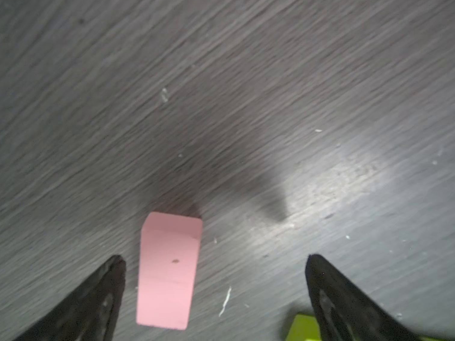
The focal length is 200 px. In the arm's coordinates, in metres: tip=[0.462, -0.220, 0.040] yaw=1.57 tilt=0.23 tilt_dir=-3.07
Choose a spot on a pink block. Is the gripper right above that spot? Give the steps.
Pink block: at (168, 274)
Going straight down, the gripper lands at: (212, 242)
Error right in the image ≈ -0.021 m
Error up in the image ≈ -0.005 m
Image right, in the arm's axes = (cos(yaw), sin(yaw)) = (cos(1.57), sin(1.57)) = (0.001, 1.000)
Image up, in the arm's axes = (-sin(yaw), cos(yaw)) = (-1.000, 0.001)
Move = error right × image right + error up × image up = -0.021 × (0.001, 1.000) + (-0.005) × (-1.000, 0.001) = (0.005, -0.021) m
Goal = tip + move = (0.462, -0.220) + (0.005, -0.021) = (0.467, -0.241) m
Distance to move = √(0.005² + (-0.021)²) = 0.022 m
Lined up (within 0.02 m)? 0.022 ≥ 0.02, so no
